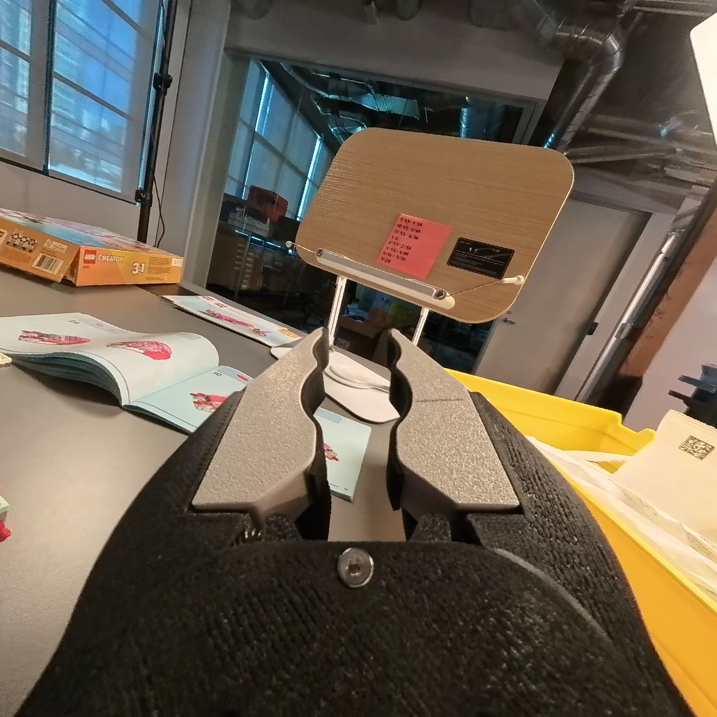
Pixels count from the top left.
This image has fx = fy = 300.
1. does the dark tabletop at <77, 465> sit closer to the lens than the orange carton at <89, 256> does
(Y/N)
Y
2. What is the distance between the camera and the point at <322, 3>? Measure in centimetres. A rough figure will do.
approx. 253 centimetres
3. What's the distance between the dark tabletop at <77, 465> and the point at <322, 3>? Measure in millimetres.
approx. 3847 millimetres
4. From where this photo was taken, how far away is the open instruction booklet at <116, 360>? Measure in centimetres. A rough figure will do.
approx. 25 centimetres
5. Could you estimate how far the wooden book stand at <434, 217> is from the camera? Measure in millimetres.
approx. 405 millimetres
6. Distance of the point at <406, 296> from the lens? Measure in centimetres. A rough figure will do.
approx. 39 centimetres
